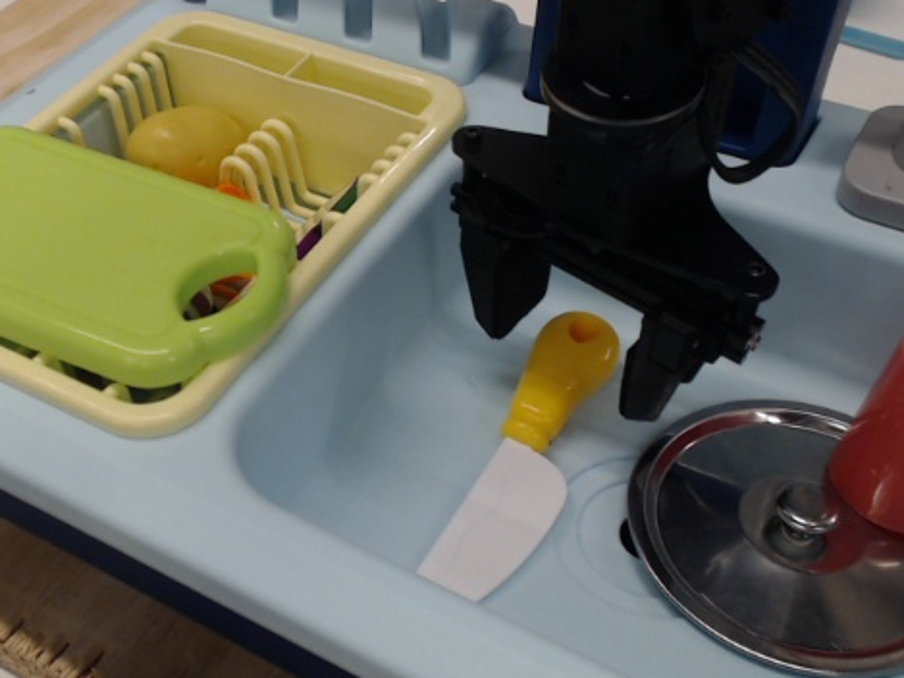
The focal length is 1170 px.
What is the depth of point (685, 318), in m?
0.312
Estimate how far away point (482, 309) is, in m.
0.372
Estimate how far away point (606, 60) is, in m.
0.275
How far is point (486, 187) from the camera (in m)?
0.345
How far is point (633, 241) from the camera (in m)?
0.312
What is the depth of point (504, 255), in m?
0.352
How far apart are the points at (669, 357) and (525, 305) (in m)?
0.072
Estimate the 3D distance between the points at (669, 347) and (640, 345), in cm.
1.0
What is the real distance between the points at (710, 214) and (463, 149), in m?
0.072
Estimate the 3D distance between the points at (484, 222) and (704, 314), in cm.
6.9
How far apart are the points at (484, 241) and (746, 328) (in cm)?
7.9
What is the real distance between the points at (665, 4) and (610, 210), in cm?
6.3
